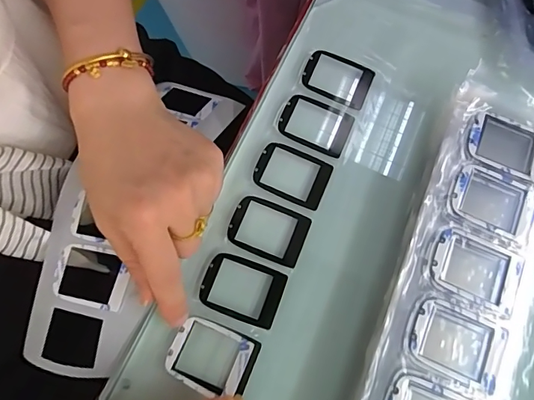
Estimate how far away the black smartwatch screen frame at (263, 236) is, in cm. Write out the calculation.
Edges: (231, 217), (303, 244)
Real size ≈ 5.2 cm
Size in pixels = √((303 − 231)² + (244 − 217)²) = 77 px
Focal length ≈ 430 px
Depth = focal length × real size ÷ size in pixels = 430 × 5.2 ÷ 77 = 29.0 cm
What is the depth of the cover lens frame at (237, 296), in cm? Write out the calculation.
Edges: (204, 275), (279, 304)
Real size ≈ 5.2 cm
Size in pixels = √((279 − 204)² + (304 − 275)²) = 80 px
Depth = focal length × real size ÷ size in pixels = 430 × 5.2 ÷ 80 = 27.9 cm
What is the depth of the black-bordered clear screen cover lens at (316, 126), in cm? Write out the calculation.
Edges: (282, 111), (347, 138)
Real size ≈ 5.2 cm
Size in pixels = √((347 − 282)² + (138 − 111)²) = 70 px
Depth = focal length × real size ÷ size in pixels = 430 × 5.2 ÷ 70 = 31.9 cm
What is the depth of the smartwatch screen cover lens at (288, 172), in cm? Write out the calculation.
Edges: (257, 161), (324, 189)
Real size ≈ 5.2 cm
Size in pixels = √((324 − 257)² + (189 − 161)²) = 73 px
Depth = focal length × real size ÷ size in pixels = 430 × 5.2 ÷ 73 = 30.6 cm
